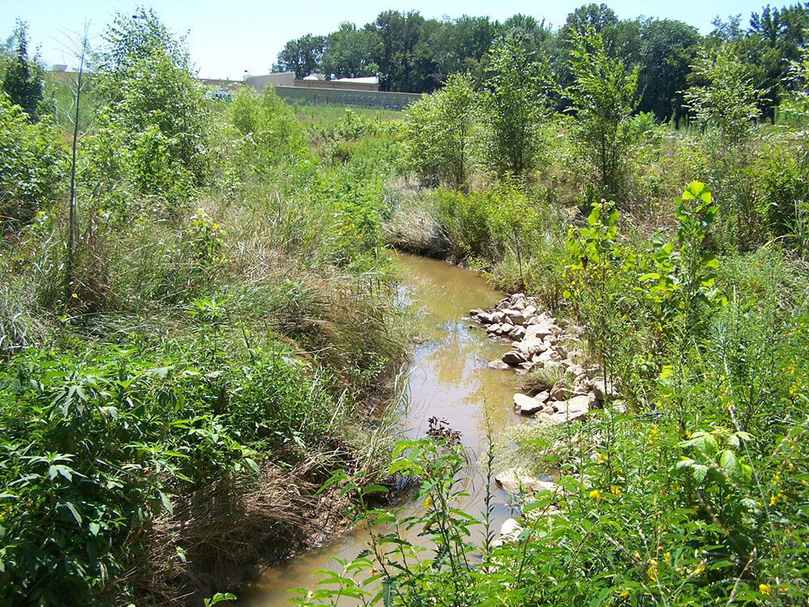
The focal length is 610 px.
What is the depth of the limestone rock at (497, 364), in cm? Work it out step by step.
Edge pixels: (487, 366), (510, 368)
Actual span: about 30.2 cm
Apparent span = sqrt((510 - 487)^2 + (368 - 366)^2) = 23 px
Distance = focal length * actual span / apparent span = 610 * 30.2 / 23 = 801.0 cm
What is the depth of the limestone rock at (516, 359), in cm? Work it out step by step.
Edge pixels: (501, 359), (527, 359)
Actual span: about 32.5 cm
Apparent span = 527 - 501 = 26 px
Distance = focal length * actual span / apparent span = 610 * 32.5 / 26 = 762.5 cm
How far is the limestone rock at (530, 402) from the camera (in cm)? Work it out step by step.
Edge pixels: (513, 396), (543, 407)
Actual span: about 34.0 cm
Apparent span = sqrt((543 - 513)^2 + (407 - 396)^2) = 32 px
Distance = focal length * actual span / apparent span = 610 * 34.0 / 32 = 648.1 cm
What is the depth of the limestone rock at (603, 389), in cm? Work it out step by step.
Edge pixels: (598, 377), (607, 398)
Actual span: about 22.0 cm
Apparent span = sqrt((607 - 598)^2 + (398 - 377)^2) = 23 px
Distance = focal length * actual span / apparent span = 610 * 22.0 / 23 = 583.5 cm
